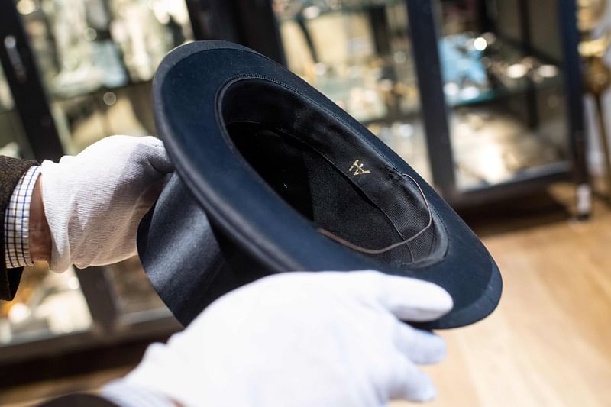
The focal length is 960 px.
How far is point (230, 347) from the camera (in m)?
0.548
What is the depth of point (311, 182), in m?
0.722
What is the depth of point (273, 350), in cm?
54.9
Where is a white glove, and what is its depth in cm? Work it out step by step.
Position in the image: (101, 198)
Endpoints: (50, 267), (149, 137)
Size in the image = √((149 - 50)² + (267 - 137)²) = 163 px
Real size ≈ 12.5 cm
Distance = focal length × real size / size in the image = 960 × 12.5 / 163 = 73.6 cm
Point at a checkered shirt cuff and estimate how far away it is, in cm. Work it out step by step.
Position in the image: (19, 221)
Endpoints: (13, 268), (30, 166)
Size in the image = √((30 - 13)² + (268 - 166)²) = 103 px
Real size ≈ 7.6 cm
Distance = focal length × real size / size in the image = 960 × 7.6 / 103 = 70.8 cm
